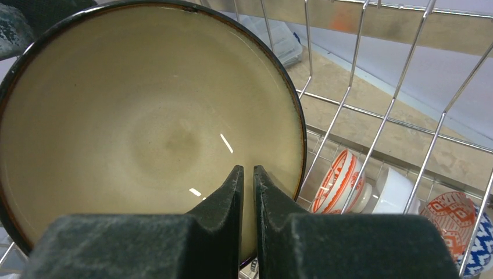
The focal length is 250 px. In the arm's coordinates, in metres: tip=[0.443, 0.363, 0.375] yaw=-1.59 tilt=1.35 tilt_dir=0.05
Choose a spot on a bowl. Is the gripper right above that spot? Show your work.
Bowl: pixel (149, 97)
Going straight down, the gripper lands at: (311, 232)
Gap right in the image ~ -0.052 m
Gap up in the image ~ 0.041 m
Image right, in the arm's axes = (cos(yaw), sin(yaw)) = (cos(-1.59), sin(-1.59)) = (-0.019, -1.000)
Image up, in the arm's axes = (-sin(yaw), cos(yaw)) = (1.000, -0.019)
Move = gap right * image right + gap up * image up = -0.052 * (-0.019, -1.000) + 0.041 * (1.000, -0.019) = (0.042, 0.051) m
Target = tip + move = (0.443, 0.363) + (0.042, 0.051) = (0.485, 0.414) m
Length of the move = sqrt(0.042**2 + 0.051**2) = 0.066 m
Lined up (within 0.02 m)? 0.066 >= 0.02, so no
